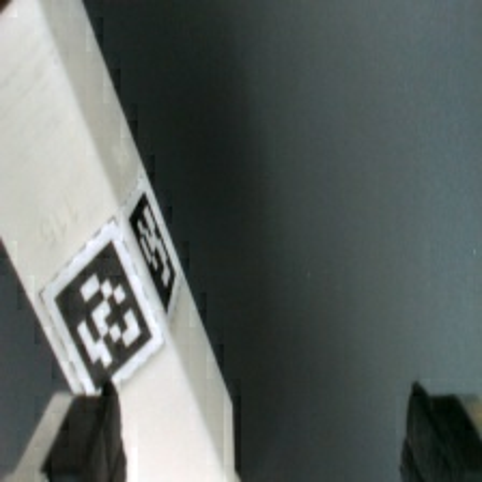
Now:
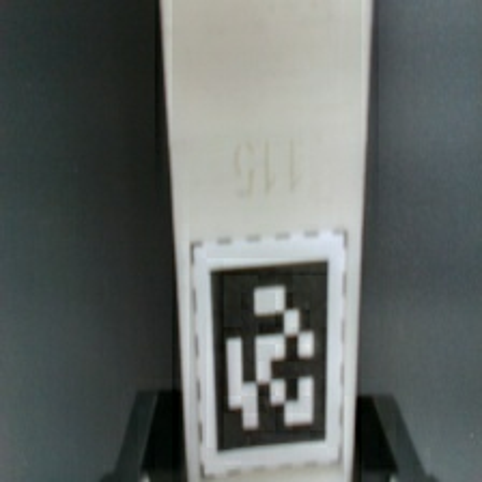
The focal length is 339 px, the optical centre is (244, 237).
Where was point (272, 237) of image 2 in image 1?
[77, 254]
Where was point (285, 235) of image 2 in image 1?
[83, 247]
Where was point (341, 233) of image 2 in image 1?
[111, 220]
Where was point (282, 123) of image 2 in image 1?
[61, 190]
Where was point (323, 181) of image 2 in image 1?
[92, 203]
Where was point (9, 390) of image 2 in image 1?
[4, 452]
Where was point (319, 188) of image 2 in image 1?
[91, 208]
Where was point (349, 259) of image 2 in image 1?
[120, 233]
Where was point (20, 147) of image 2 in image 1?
out of view
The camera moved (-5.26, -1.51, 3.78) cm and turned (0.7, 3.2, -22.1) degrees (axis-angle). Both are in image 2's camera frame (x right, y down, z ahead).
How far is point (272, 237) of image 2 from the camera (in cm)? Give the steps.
In image 1: (77, 254)
Lens distortion: small, but non-square pixels can throw off triangulation
Depth by eye ≈ 5.2 cm
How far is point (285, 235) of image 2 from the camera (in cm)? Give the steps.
In image 1: (83, 247)
Lens distortion: small
With the camera's turn undone = (83, 247) rotated by (-0.7, -3.2, 22.1) degrees = (67, 185)
Parallax in x = 67 − 285 = -218 px
Pixels from centre = 67 − 244 = -177 px
Depth = (focal length × move right − pixels from centre × move ahead) / parallax = (339 × (-5.26) − (-177) × 3.78) / (-218) = (-1783.14 − (-669.06)) / (-218) = -1114.08 / (-218) = 5.1 cm
